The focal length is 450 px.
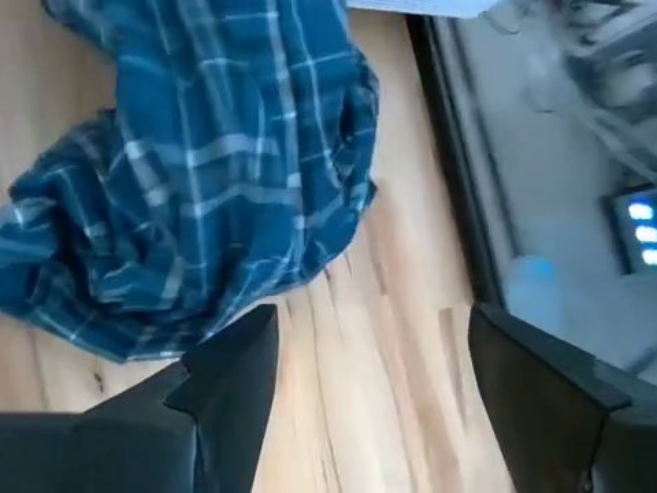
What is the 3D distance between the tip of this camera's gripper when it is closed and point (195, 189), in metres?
0.083

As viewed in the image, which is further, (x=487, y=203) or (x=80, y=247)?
(x=487, y=203)

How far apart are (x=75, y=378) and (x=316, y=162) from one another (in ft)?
0.538

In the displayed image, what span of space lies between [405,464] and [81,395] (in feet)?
0.741

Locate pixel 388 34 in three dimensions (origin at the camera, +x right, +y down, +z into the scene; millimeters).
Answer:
(53, -188, 394)

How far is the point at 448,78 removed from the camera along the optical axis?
402 mm

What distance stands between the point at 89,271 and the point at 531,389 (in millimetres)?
176

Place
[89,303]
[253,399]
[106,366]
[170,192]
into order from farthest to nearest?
[106,366] > [89,303] > [170,192] > [253,399]

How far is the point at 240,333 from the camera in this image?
0.283ft

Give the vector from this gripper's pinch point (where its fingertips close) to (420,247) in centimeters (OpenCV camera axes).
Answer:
(6.6, -1.9, 26.3)

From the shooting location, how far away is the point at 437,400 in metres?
0.352

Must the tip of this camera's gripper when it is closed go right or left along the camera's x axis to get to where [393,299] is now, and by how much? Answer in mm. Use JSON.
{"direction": "right", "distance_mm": 39}

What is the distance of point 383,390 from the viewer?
12.84 inches

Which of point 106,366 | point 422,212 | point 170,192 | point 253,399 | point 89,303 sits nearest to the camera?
point 253,399

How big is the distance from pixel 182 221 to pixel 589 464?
0.462 feet

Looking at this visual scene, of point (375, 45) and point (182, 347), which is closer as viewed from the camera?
point (182, 347)

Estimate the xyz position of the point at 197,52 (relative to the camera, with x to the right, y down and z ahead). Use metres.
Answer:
(-0.045, -0.066, 0.151)

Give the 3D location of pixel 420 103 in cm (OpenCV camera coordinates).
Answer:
(8.4, -13.0, 40.3)

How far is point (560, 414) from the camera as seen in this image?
0.068 meters

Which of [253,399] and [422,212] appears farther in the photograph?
[422,212]

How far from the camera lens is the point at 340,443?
29.9 centimetres

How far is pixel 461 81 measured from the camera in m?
0.413

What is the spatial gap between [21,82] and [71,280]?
0.120 m

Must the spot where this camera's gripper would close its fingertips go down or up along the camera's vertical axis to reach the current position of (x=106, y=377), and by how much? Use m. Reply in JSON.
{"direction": "down", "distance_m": 0.049}

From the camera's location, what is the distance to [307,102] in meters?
0.183

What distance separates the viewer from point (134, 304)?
0.186 meters

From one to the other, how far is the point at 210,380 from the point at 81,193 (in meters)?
0.140
